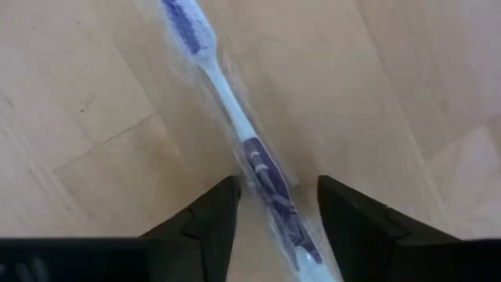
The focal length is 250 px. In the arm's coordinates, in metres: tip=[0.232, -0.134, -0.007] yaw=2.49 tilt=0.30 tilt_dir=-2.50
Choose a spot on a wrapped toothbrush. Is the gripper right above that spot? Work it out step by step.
Wrapped toothbrush: pixel (250, 160)
Where the gripper would land: (276, 184)
Gap right in the picture ≈ -0.011 m
Gap up in the picture ≈ 0.011 m
Picture right, in the arm's axes = (cos(yaw), sin(yaw)) = (cos(2.49), sin(2.49)) = (-0.795, 0.606)
Picture up, in the arm's axes = (-sin(yaw), cos(yaw)) = (-0.606, -0.795)
Move = gap right × picture right + gap up × picture up = -0.011 × (-0.795, 0.606) + 0.011 × (-0.606, -0.795) = (0.002, -0.015) m
New position = tip + move = (0.232, -0.134) + (0.002, -0.015) = (0.234, -0.149) m
Length of the move = √(0.002² + (-0.015)²) = 0.015 m
Lined up (within 0.02 m)? 0.015 < 0.02, so yes
